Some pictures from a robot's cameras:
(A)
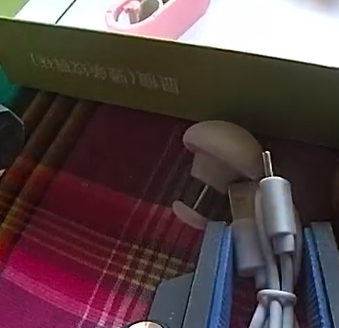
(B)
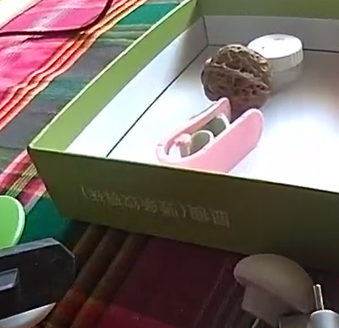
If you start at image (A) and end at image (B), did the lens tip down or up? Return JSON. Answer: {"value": "up"}
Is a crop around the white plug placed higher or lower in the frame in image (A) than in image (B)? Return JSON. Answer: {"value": "higher"}
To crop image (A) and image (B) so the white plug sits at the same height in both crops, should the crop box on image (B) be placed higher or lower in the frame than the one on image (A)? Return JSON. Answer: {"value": "lower"}
